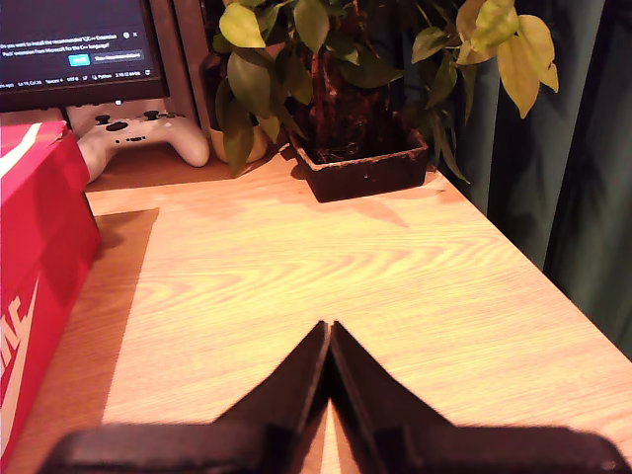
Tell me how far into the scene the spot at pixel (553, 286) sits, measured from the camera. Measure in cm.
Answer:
32.5 centimetres, roughly.
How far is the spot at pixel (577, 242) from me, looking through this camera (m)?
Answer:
Approximately 0.647 metres.
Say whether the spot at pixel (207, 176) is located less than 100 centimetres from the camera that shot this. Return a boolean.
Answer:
True
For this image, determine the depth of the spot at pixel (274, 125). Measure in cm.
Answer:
Maybe 49.0 centimetres.
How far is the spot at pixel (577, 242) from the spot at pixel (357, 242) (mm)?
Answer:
It comes to 423 millimetres.
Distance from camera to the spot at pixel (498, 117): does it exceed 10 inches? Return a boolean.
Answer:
True
